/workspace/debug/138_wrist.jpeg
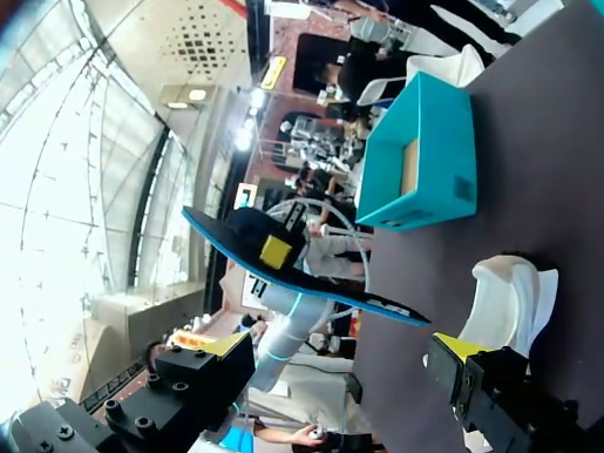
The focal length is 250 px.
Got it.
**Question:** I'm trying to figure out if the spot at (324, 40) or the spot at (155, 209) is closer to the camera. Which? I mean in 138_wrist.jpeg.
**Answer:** the spot at (324, 40)

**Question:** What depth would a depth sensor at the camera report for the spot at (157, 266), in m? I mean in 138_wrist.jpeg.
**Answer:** roughly 5.59 metres

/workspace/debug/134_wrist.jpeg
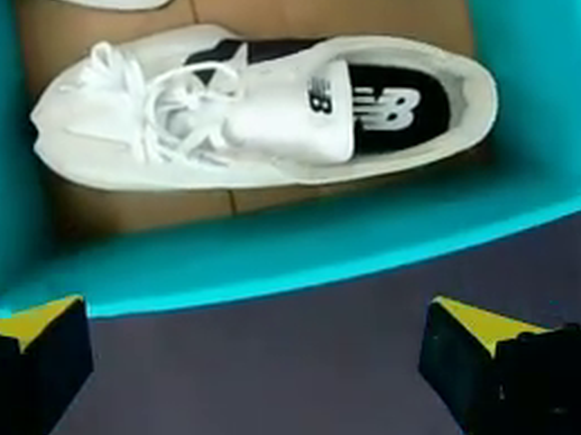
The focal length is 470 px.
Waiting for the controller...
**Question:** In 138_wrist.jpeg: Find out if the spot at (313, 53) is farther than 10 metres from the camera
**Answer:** nope

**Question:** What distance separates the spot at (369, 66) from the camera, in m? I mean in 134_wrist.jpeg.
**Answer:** roughly 0.29 metres

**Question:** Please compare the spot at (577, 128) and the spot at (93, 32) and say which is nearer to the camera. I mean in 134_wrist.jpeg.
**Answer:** the spot at (577, 128)

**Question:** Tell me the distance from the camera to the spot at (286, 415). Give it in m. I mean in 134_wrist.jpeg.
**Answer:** roughly 0.41 metres

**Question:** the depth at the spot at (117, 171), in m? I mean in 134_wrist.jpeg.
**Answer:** roughly 0.27 metres

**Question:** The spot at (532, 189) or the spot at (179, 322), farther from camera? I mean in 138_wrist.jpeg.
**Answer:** the spot at (179, 322)

